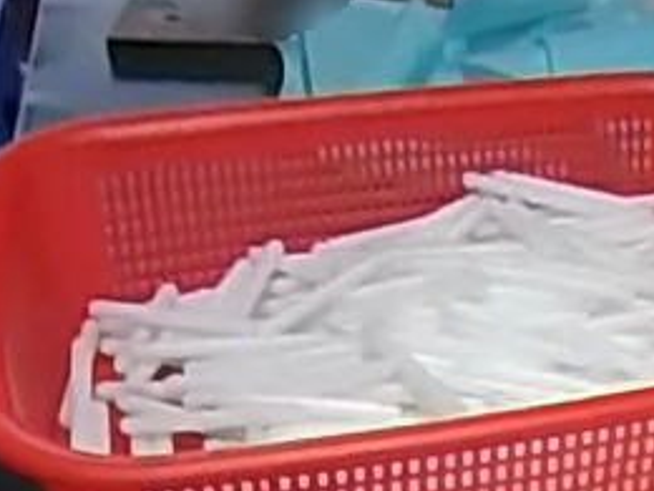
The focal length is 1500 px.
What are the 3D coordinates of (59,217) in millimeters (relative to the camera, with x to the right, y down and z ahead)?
(-89, -9, 537)

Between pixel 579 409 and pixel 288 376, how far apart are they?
12.5 centimetres

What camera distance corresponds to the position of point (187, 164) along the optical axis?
53.2 centimetres

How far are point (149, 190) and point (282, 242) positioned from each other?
0.05m

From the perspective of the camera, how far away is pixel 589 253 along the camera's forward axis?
526 millimetres

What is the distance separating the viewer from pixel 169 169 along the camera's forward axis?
537mm

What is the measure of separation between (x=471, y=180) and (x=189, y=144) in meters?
0.10

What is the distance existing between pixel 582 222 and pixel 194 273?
0.14 m

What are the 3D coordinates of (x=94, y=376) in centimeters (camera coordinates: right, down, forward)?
(-7.7, 4.4, 52.7)

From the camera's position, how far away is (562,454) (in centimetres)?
40.8

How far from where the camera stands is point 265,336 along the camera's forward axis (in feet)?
1.70

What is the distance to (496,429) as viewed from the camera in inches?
15.30

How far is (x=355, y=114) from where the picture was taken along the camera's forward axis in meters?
0.56

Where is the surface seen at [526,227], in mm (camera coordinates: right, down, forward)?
(73, -7, 548)

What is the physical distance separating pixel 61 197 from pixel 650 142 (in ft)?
0.71

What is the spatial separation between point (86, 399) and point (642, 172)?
222mm

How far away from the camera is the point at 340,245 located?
1.850ft

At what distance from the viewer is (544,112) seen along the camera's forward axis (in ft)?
1.85
